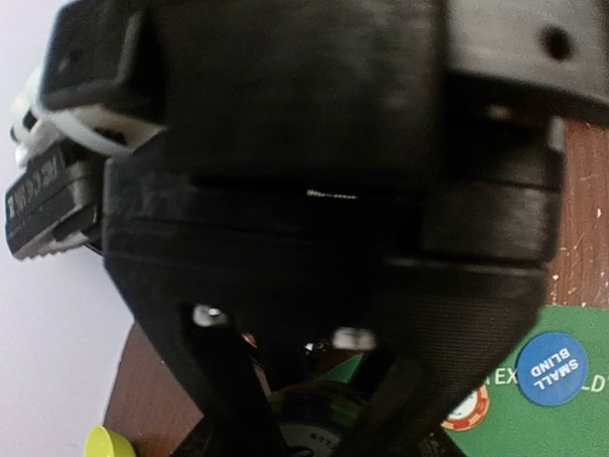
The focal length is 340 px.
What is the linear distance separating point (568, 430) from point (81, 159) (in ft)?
0.877

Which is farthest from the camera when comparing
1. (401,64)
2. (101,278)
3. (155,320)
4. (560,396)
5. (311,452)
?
(101,278)

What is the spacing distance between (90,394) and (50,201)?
1.780ft

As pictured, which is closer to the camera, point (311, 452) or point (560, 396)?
point (311, 452)

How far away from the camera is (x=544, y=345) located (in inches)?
6.74

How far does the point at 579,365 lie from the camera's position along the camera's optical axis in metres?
0.150

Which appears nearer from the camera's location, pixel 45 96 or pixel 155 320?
pixel 45 96

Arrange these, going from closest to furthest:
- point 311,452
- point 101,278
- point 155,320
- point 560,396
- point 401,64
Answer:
1. point 401,64
2. point 155,320
3. point 311,452
4. point 560,396
5. point 101,278

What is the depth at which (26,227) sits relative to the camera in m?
0.077

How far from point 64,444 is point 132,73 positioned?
0.648 m

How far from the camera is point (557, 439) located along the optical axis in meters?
0.139

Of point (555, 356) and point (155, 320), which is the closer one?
point (155, 320)

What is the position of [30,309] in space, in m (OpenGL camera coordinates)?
(-0.411, -0.117, -0.385)

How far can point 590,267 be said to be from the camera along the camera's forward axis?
6.93 inches

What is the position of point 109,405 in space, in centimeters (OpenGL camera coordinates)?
(-32.2, -28.5, -44.1)

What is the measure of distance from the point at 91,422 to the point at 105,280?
24.9 centimetres

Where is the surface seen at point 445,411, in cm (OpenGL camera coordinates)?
(2.2, -2.9, -4.5)

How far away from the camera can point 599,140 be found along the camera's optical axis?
0.667 ft

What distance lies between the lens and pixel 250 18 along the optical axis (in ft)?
0.091

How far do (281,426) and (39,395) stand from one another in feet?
1.821

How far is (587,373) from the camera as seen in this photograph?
145 mm

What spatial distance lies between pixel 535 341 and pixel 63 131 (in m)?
0.256

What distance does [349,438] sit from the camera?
5.6 centimetres
